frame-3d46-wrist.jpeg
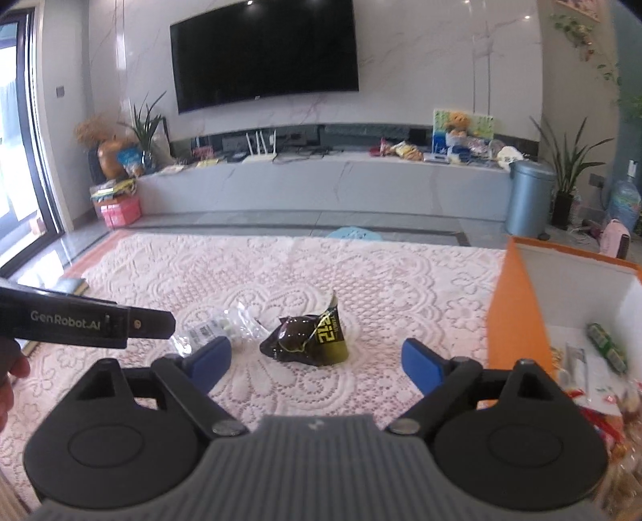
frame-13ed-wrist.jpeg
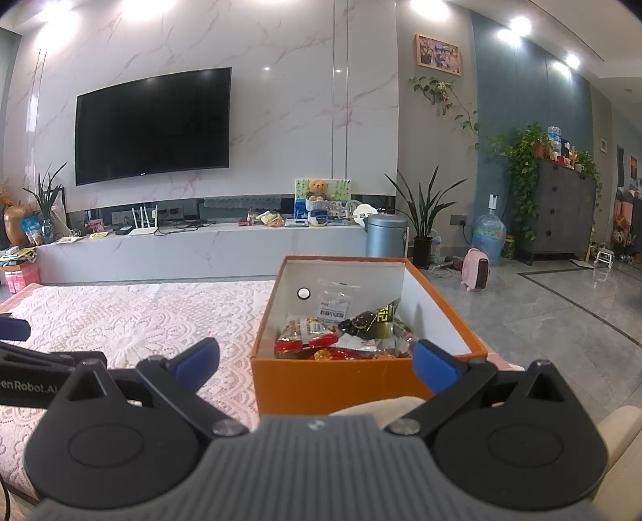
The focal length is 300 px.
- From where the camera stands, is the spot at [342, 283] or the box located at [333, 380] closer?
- The box located at [333, 380].
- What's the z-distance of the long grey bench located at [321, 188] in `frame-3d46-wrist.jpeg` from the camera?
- 1.68 meters.
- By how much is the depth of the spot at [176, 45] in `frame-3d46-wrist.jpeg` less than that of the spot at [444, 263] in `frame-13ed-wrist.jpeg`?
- 0.76 meters.
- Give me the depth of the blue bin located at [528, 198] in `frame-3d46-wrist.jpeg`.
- 1.25 meters.
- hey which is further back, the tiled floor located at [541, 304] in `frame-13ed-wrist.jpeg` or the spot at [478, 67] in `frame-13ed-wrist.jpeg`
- The spot at [478, 67] in `frame-13ed-wrist.jpeg`.
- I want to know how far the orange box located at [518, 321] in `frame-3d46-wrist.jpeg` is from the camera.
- 0.21 meters.
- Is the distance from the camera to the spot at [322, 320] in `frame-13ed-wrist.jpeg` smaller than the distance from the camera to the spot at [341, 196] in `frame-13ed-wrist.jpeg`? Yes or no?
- Yes.
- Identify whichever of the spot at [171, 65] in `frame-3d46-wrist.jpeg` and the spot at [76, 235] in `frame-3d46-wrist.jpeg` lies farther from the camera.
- The spot at [76, 235] in `frame-3d46-wrist.jpeg`.
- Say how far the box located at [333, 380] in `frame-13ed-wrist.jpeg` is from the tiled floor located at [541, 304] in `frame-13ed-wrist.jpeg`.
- 1.87 meters.
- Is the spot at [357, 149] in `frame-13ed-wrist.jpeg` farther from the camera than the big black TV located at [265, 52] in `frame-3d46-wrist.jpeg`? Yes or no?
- Yes.
